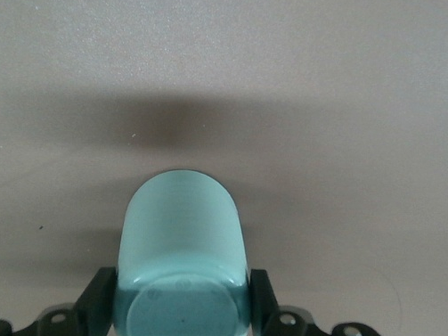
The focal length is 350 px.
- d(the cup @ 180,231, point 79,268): 10.1 centimetres.
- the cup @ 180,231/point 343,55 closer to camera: The cup @ 180,231.
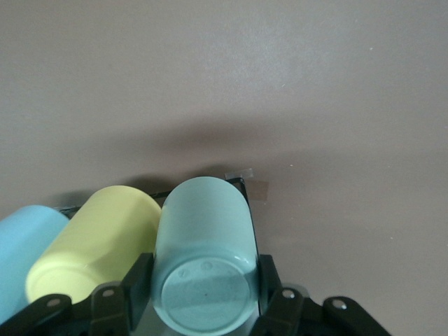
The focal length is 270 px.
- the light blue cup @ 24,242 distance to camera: 18.7 centimetres.
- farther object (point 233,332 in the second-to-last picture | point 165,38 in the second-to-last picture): Point 165,38 in the second-to-last picture.
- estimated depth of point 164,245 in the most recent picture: 14.5 centimetres.
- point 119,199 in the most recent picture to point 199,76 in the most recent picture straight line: 14.4 centimetres.
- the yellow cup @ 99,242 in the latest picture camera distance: 16.9 centimetres.
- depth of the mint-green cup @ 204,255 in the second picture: 13.2 centimetres.
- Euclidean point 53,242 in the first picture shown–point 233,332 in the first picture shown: 12.8 centimetres.
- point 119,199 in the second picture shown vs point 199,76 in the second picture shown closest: Point 119,199 in the second picture shown.
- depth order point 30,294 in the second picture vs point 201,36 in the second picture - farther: Point 201,36 in the second picture.
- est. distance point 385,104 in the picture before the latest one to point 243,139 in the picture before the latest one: 9.0 centimetres.
